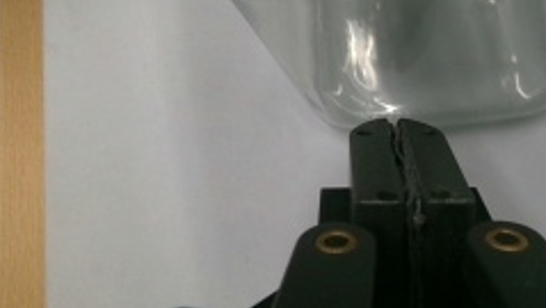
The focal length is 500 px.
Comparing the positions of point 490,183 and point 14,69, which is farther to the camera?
point 14,69

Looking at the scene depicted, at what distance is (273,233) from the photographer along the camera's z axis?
0.447 ft

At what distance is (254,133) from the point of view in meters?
0.148

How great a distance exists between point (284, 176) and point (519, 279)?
8.7 cm

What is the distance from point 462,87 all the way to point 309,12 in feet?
0.175

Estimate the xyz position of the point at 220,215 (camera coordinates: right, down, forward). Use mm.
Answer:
(-14, 17, 143)

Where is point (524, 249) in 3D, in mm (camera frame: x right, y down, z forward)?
(34, 13, 63)

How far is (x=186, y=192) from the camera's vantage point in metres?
0.149

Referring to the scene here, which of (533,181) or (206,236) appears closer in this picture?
(533,181)

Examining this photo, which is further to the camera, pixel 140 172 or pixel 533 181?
pixel 140 172

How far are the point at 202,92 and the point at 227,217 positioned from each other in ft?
0.135

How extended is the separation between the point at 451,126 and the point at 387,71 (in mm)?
25

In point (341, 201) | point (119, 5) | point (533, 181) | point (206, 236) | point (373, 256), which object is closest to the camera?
point (373, 256)

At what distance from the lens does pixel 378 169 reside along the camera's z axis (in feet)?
0.274

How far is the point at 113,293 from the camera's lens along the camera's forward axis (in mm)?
147

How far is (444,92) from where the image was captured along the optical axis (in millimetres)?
130

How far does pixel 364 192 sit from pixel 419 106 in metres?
0.063

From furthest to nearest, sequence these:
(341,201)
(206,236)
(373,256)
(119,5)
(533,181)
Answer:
1. (119,5)
2. (206,236)
3. (533,181)
4. (341,201)
5. (373,256)

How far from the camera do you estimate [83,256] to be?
15.4cm

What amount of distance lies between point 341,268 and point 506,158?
7.6 cm

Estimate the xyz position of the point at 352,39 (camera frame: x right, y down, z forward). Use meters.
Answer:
(0.024, -0.034, 0.145)

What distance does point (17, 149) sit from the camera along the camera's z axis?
6.95 inches

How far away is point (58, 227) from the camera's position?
0.526 ft
